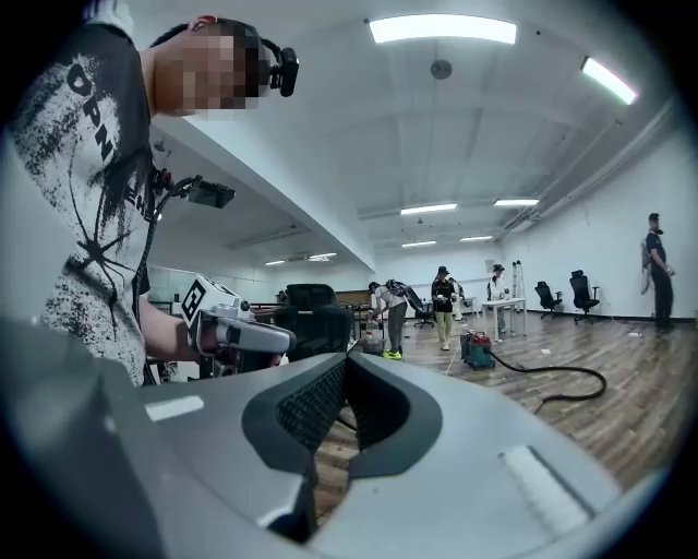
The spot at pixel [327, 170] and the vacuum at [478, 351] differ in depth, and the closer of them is the vacuum at [478, 351].
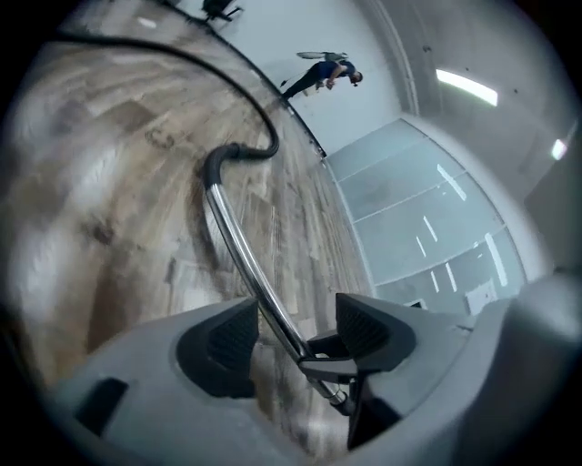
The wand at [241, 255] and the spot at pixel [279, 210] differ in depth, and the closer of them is the wand at [241, 255].
